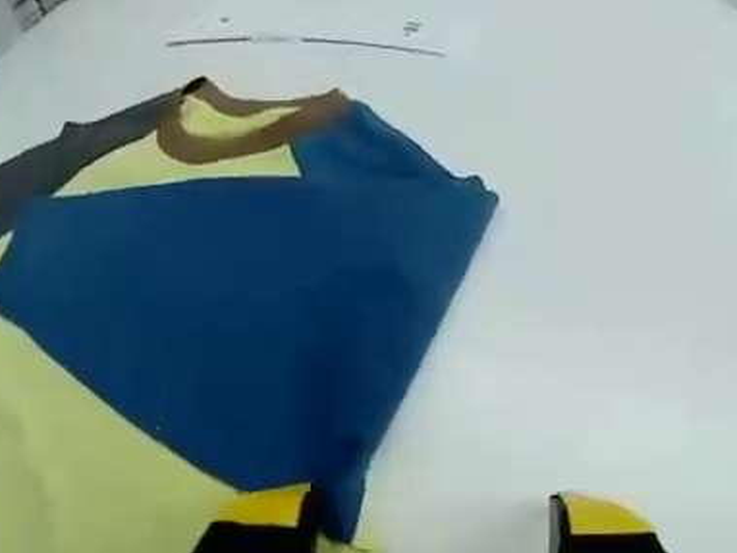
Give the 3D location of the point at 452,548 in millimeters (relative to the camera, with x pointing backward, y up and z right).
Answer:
(-108, -88, 25)

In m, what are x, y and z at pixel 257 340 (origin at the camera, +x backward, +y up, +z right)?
(-0.151, -0.024, -0.043)

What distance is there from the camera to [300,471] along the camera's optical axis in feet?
0.408

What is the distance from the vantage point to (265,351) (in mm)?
148

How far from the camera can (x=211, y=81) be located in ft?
0.888

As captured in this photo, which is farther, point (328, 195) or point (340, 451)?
point (328, 195)

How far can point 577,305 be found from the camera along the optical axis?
0.480 feet

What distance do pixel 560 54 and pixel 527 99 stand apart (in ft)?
0.260

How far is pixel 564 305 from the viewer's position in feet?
0.483

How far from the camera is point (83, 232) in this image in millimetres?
201

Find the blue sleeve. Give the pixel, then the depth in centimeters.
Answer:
(240, 295), 16.2 centimeters

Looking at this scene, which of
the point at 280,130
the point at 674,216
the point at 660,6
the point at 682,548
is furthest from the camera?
the point at 660,6

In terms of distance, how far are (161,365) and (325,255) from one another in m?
0.084

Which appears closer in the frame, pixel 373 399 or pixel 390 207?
pixel 373 399

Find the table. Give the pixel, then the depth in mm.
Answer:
(691,295), 140 mm

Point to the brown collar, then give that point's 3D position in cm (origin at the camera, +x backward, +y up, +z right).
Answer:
[240, 120], at (-22.7, 9.5, -8.0)

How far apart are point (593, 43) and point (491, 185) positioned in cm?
21.0

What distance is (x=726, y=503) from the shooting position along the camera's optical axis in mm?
92

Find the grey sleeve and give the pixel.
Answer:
(27, 180)

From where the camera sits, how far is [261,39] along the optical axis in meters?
0.298

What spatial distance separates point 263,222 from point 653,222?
18.6 centimetres
